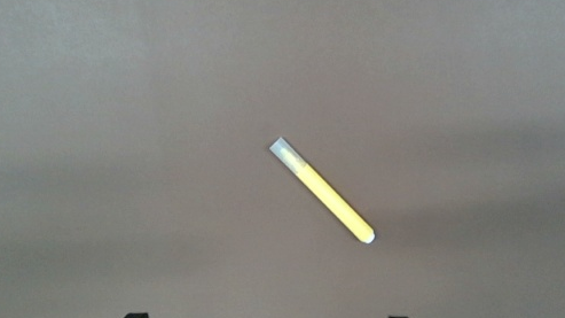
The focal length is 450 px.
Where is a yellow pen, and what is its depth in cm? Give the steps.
Location: (322, 193)
Edge pixels: (275, 142), (371, 240)
Span in pixels = √((371 − 275)² + (240 − 142)²) = 137 px
Actual span ≈ 13.2 cm
Depth = focal length × actual span / span in pixels = 450 × 13.2 / 137 = 43.4 cm
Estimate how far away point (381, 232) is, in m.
0.43
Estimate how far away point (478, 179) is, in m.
0.42
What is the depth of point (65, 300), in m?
0.46
